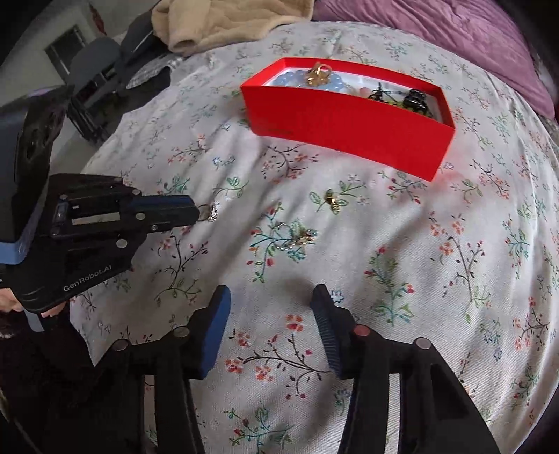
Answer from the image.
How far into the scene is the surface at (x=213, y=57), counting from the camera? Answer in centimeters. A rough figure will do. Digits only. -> 41
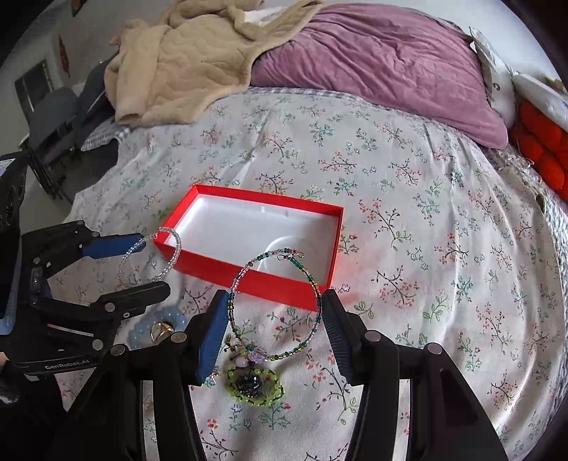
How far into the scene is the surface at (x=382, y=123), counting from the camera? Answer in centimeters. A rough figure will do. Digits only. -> 35
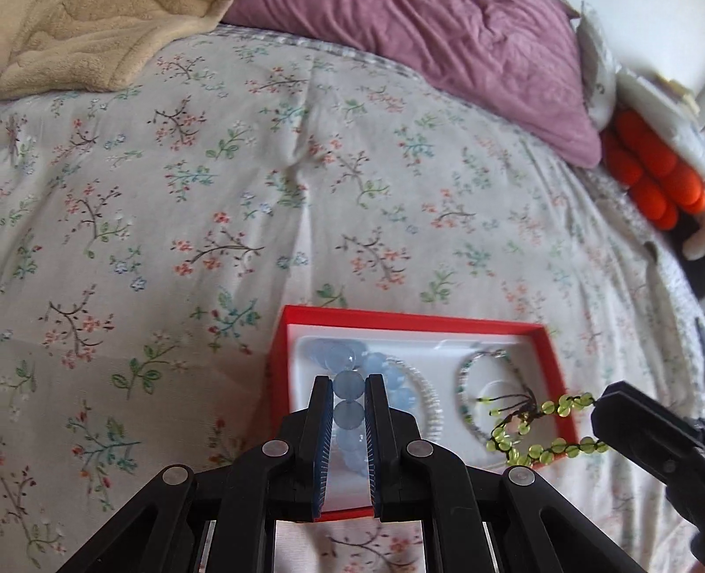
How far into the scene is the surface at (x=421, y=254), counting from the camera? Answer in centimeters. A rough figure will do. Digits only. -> 26
